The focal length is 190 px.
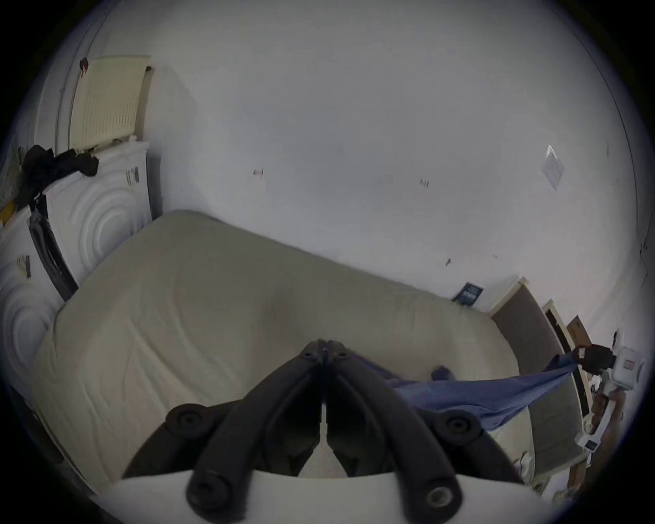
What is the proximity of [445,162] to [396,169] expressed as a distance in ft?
0.678

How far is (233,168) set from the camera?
71.1 cm

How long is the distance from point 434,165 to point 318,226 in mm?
544

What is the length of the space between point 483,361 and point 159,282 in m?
1.326

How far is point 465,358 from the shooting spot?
62.0cm

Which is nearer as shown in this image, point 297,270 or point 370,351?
point 370,351

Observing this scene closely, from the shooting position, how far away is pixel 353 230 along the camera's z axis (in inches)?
32.23

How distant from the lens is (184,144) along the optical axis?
63.8 cm

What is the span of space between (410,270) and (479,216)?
1.418 ft

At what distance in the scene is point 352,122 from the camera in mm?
569

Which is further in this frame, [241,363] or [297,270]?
[297,270]

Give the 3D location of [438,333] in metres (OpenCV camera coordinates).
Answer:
(0.471, 0.301, 0.703)

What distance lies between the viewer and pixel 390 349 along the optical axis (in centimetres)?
58.0

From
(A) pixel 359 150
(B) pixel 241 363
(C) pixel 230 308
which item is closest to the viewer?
(B) pixel 241 363

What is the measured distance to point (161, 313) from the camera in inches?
15.65

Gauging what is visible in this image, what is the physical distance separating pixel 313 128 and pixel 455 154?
1.828 ft

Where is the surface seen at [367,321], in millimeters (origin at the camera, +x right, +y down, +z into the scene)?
(137, 205, 648)

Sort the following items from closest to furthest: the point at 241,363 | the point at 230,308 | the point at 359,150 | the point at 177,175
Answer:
the point at 241,363, the point at 230,308, the point at 359,150, the point at 177,175

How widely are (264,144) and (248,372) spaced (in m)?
0.777

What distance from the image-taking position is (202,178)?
0.743 metres

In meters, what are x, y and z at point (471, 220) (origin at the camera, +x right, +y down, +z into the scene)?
(0.659, -0.194, 0.714)

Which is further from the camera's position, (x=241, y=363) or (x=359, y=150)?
(x=359, y=150)

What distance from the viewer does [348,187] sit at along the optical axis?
0.717 metres
